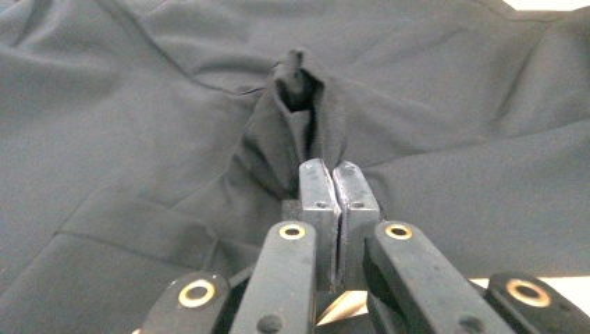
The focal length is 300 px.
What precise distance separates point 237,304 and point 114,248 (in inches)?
3.35

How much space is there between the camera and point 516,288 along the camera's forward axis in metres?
0.06

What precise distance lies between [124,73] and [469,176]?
0.23 m

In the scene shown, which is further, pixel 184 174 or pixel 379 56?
pixel 379 56

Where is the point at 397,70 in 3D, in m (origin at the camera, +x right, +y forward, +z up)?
(0.072, 0.214, 0.069)

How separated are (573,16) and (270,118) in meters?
0.27

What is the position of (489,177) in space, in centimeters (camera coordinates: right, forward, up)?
(11.0, 17.1, -0.6)

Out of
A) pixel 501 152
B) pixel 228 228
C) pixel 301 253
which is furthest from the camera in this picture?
pixel 501 152

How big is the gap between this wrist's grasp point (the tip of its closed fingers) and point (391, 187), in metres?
0.07

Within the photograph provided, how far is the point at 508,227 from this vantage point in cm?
15.5

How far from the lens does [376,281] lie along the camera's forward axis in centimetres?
7.2

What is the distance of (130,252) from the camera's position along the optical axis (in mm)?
118

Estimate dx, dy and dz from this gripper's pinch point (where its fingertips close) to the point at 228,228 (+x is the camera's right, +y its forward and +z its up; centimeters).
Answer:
(-3.9, 1.9, -2.0)

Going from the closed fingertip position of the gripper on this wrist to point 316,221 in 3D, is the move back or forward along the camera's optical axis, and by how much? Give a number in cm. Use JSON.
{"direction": "back", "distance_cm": 3.3}

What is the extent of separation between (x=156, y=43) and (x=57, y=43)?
0.208ft

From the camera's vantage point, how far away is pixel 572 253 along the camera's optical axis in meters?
0.15

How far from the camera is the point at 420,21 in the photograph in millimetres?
242

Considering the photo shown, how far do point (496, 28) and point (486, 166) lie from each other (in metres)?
0.14

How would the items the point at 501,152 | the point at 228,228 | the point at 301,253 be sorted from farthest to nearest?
1. the point at 501,152
2. the point at 228,228
3. the point at 301,253

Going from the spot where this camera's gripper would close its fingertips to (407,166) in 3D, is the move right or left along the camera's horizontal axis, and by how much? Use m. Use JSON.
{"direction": "right", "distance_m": 0.054}

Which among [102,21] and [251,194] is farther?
[102,21]

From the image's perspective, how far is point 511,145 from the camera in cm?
18.3

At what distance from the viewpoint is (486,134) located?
0.19m

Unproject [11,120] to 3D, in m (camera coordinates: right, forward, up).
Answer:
(-0.172, 0.182, 0.029)

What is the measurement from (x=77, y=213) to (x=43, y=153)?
5.4cm

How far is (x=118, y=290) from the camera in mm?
107
